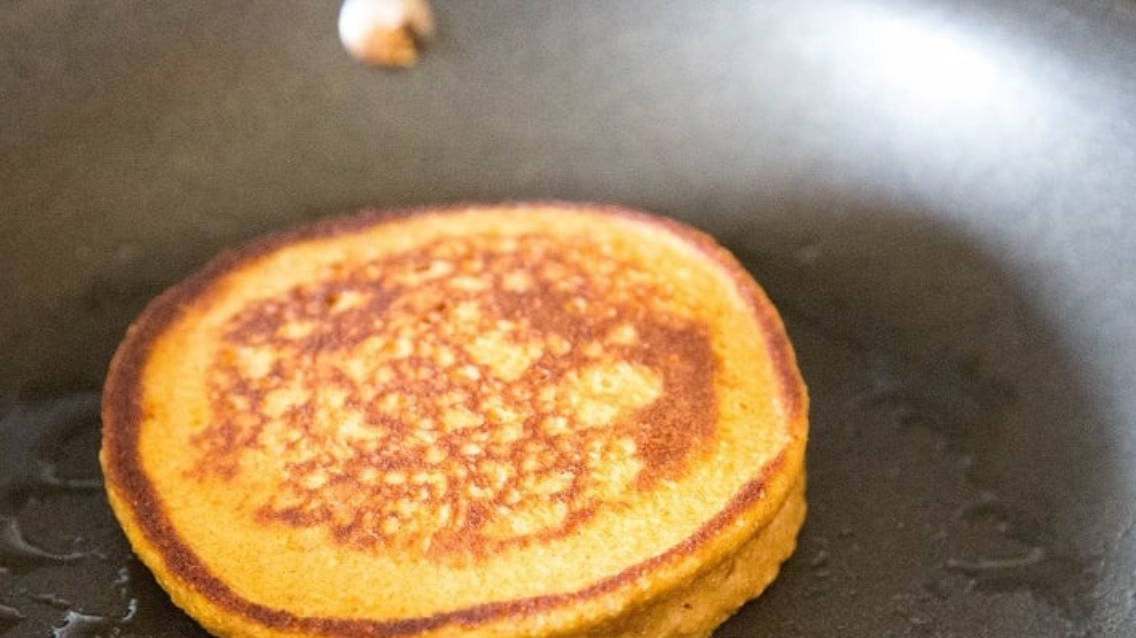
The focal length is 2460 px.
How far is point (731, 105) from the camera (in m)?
0.475
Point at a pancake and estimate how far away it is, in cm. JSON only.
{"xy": [460, 447], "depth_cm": 40.1}
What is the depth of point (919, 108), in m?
0.465
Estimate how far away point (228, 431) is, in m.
0.411
